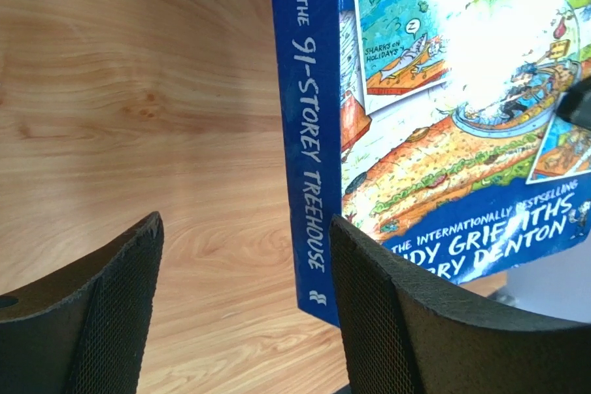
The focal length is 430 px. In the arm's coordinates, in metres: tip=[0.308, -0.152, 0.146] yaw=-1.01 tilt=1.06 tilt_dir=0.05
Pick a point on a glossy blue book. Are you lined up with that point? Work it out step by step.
Glossy blue book: at (446, 27)
Spot straight below the gripper: (96, 199)
Gap right in the picture ≈ 0.044 m
Gap up in the picture ≈ 0.067 m
Picture right, in the arm's axes = (cos(yaw), sin(yaw)) = (cos(-1.01), sin(-1.01)) = (0.532, -0.847)
Picture up, in the arm's axes = (-sin(yaw), cos(yaw)) = (0.847, 0.532)
Move = gap right · picture right + gap up · picture up = 0.044 · (0.532, -0.847) + 0.067 · (0.847, 0.532) = (0.080, -0.002) m
Goal = tip + move = (0.308, -0.152) + (0.080, -0.002) = (0.388, -0.154) m
Distance to move = √(0.080² + (-0.002)²) = 0.080 m
Lined up (within 0.02 m)? 0.080 ≥ 0.02, so no
